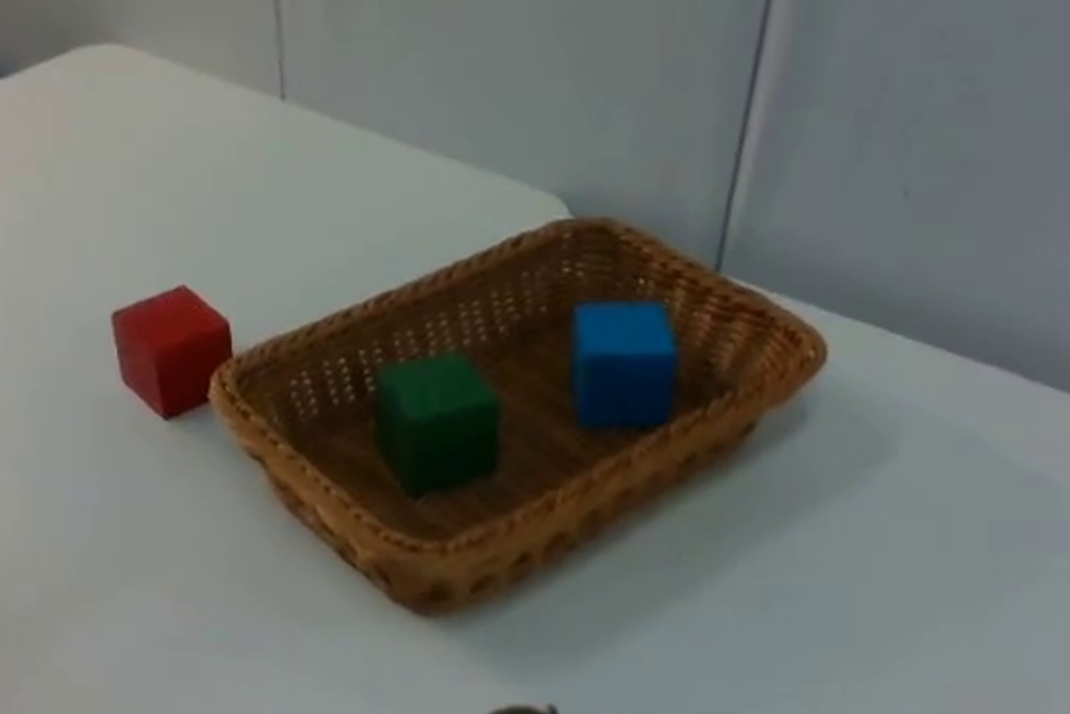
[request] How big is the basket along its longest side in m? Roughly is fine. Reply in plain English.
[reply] Tip to tip, the basket measures about 0.28 m.
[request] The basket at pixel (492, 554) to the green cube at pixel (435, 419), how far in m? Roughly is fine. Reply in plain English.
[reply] The segment joining the basket and the green cube has a length of 0.10 m.
